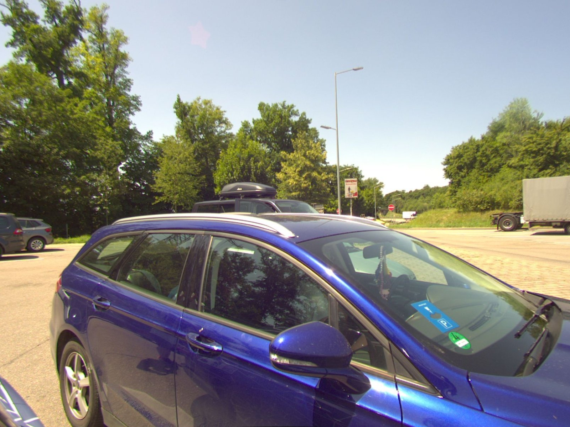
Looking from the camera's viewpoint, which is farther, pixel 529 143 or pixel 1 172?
pixel 529 143

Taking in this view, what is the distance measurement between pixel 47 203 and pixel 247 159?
1745 centimetres

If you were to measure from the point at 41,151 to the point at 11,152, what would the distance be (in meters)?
1.89

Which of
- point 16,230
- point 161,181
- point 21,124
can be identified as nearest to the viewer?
point 16,230

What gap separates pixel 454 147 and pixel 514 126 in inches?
323

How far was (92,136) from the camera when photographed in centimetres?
3217

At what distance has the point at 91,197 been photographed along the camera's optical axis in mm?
29910

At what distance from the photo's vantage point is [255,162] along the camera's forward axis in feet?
117

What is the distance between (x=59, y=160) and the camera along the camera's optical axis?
27.6m

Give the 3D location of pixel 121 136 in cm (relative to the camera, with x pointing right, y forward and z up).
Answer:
(-1634, 3551, 754)

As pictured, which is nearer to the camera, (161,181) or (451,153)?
(161,181)

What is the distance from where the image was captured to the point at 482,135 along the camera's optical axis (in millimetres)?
49342

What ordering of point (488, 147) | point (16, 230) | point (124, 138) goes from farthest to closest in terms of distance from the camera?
point (488, 147) → point (124, 138) → point (16, 230)

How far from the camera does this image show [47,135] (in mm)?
24982

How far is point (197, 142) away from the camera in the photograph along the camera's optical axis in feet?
156

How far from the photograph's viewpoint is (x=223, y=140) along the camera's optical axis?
183ft

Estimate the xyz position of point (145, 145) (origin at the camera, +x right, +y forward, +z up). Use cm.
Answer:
(-1682, 4289, 804)

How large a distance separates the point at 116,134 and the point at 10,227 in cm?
2410

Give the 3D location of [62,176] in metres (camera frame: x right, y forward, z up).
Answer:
(-16.41, 26.18, 2.67)

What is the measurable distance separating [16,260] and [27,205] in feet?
43.0

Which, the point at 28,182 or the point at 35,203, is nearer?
the point at 28,182

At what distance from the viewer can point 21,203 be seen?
25709mm

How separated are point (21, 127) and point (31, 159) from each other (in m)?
2.67
